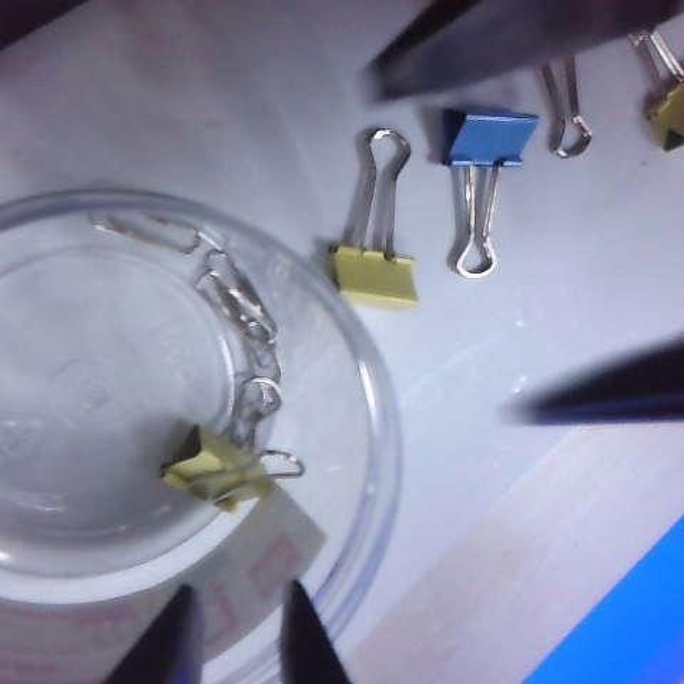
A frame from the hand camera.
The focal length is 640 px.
Q: Is the stray teal binder clip located at (x=488, y=141) located at the right of the gripper, in this picture? True or false?
A: True
Q: Is the yellow clip located at (x=368, y=277) located at the right of the gripper, in this picture? True or false?
A: True
Q: How far does the hand have to reach forward to get level with the yellow clip located at (x=368, y=277), in mm? Number only.
A: 101
